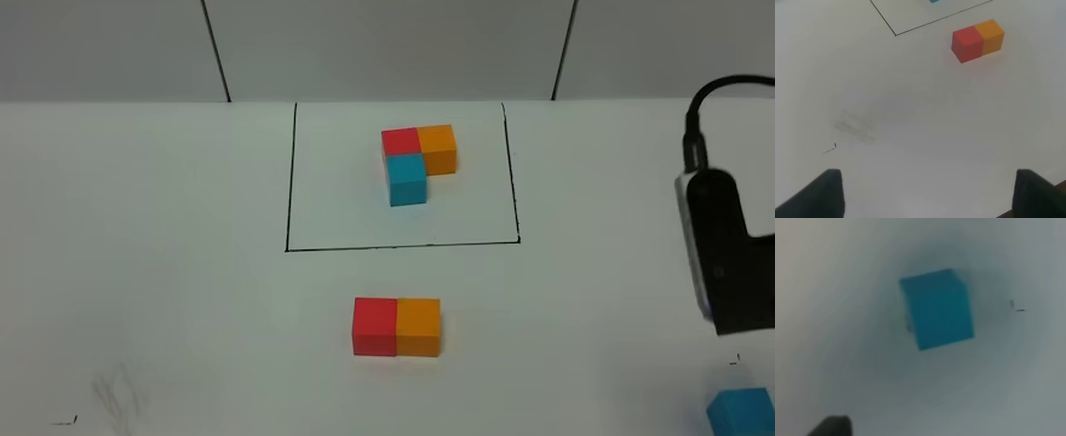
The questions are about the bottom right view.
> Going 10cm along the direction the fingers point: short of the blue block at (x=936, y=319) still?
yes
